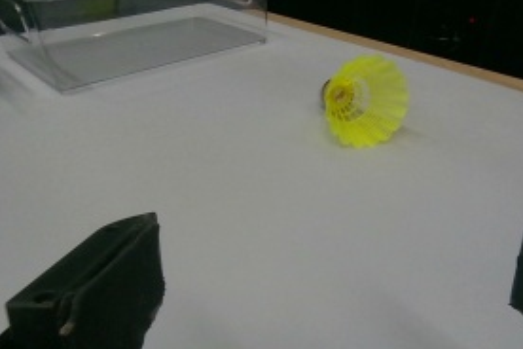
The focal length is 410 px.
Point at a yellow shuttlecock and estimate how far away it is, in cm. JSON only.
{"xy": [366, 95], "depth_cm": 30.5}
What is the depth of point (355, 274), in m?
0.202
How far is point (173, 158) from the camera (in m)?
0.285
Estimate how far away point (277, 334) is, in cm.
17.4
